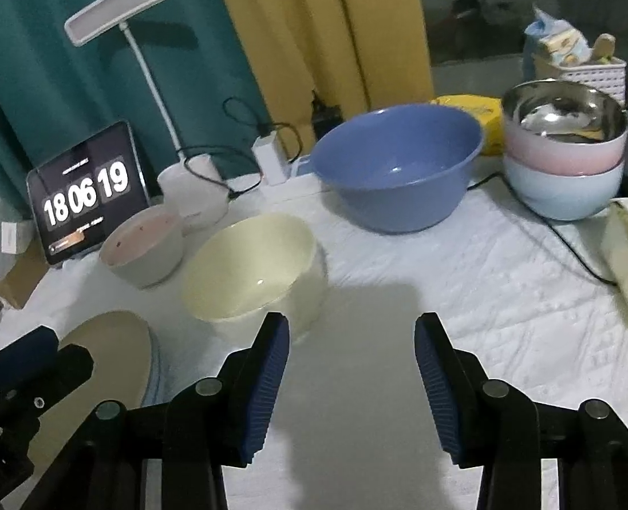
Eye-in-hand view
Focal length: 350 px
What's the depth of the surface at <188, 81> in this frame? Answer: 46.0 cm
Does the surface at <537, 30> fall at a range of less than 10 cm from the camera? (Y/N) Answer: N
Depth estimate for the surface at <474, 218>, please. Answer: 31.4 cm
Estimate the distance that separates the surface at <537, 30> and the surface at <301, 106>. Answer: 32.8 cm
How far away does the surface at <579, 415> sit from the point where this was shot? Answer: 6.0 cm
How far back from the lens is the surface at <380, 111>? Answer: 35.8 cm
